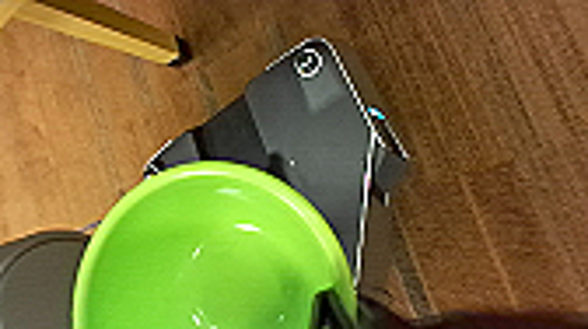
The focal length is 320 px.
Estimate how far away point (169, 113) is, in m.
1.201
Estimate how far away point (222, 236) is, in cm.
19.1
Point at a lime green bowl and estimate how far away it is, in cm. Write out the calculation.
Pixel: (211, 253)
Endpoints: (89, 245), (337, 245)
Size in pixels = 337 - 89 = 248 px
True size ≈ 13.1 cm
Distance from the camera = focal length × true size / size in pixels = 320 × 13.1 / 248 = 16.9 cm
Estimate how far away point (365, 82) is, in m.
0.680
